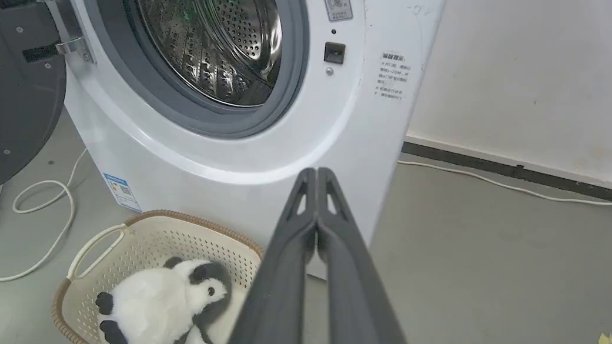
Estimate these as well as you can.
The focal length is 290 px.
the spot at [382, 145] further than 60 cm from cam No.
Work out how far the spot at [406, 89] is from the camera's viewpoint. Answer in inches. 11.6 in.
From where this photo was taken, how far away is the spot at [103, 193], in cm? 79.2 cm.
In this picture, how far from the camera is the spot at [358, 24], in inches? 11.3 in.
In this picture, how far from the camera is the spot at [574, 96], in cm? 68.6 cm.
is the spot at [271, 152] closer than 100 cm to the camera Yes.
